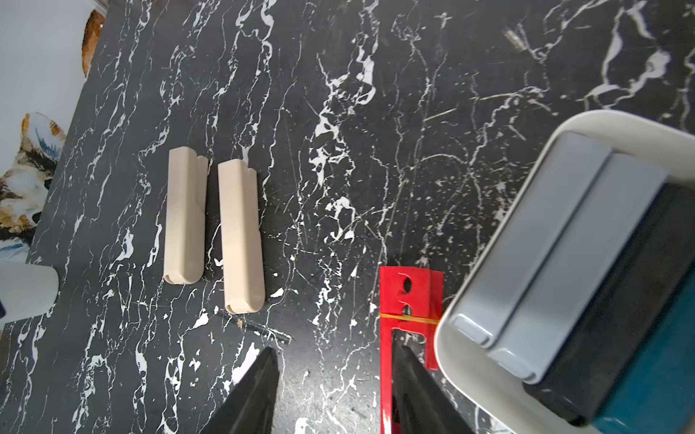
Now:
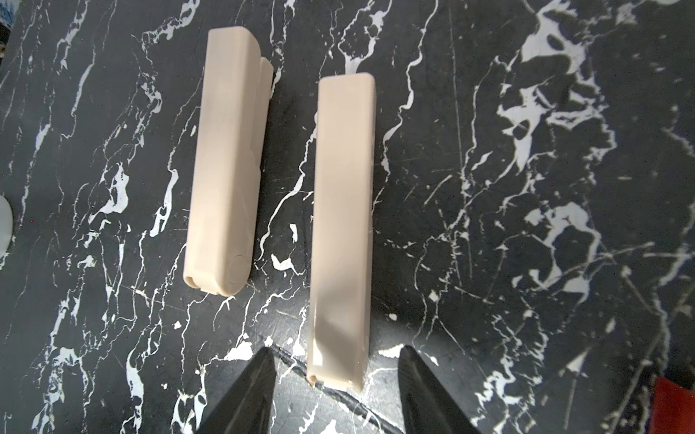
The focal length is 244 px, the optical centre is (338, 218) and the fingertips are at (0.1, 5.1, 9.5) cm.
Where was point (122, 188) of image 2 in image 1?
[129, 242]
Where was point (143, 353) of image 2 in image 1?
[146, 341]
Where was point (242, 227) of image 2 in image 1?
[194, 245]
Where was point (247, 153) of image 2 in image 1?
[194, 207]
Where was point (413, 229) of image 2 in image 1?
[280, 226]
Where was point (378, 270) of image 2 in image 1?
[266, 252]
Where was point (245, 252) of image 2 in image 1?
[199, 259]
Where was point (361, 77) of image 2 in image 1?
[233, 161]
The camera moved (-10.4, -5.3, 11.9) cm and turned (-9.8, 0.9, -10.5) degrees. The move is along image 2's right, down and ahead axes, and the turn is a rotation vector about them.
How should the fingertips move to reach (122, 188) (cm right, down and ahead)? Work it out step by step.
In image 1: (129, 242)
Lens distortion: small, but non-square pixels can throw off triangulation
Depth by eye ≈ 19.9 cm
Right of the camera ≈ -17.7 cm
Down from the camera ≈ -2.3 cm
From the fingertips = (right, down, depth) - fingertips = (-17.7, -2.3, 19.9) - (0.1, 5.1, 9.5) = (-17.8, -7.4, 10.4) cm
Between the fingers? no
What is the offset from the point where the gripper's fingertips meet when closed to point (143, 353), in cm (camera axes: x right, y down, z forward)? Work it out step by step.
In image 1: (146, 341)
Lens distortion: small
With the camera's turn undone = (146, 341) rotated by (9.8, -0.9, 10.5) degrees = (136, 259)
Parallax in y = 259 - 353 = -94 px
Pixels from centre = 259 - 218 = 41 px
Depth = (focal length × move down - pixels from centre × move ahead) / parallax = (244 × (-5.3) - 41 × 11.9) / (-94) = (-1293.2 - 487.9) / (-94) = -1781.1 / (-94) = 18.9 cm
Right of the camera ≈ -15.1 cm
Down from the camera ≈ 9.8 cm
From the fingertips = (right, down, depth) - fingertips = (-15.1, 9.8, 18.9) - (0.1, 5.1, 9.5) = (-15.2, 4.7, 9.4) cm
Between the fingers? no
